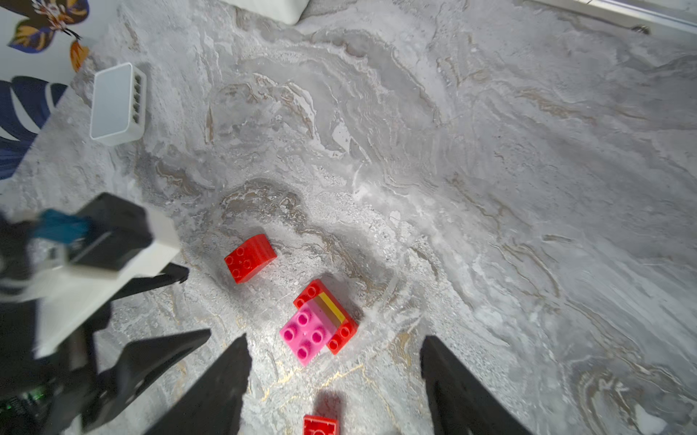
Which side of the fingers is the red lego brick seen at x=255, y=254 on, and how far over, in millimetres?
93 millimetres to the left.
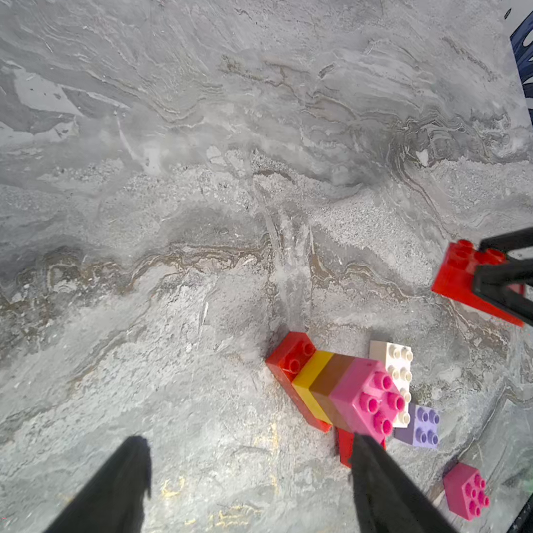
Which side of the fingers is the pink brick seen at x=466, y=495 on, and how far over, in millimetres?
203 millimetres to the right.
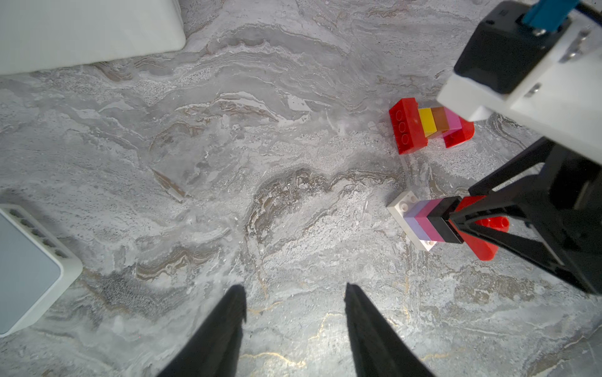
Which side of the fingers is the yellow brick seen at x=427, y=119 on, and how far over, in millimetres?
172 millimetres to the right.
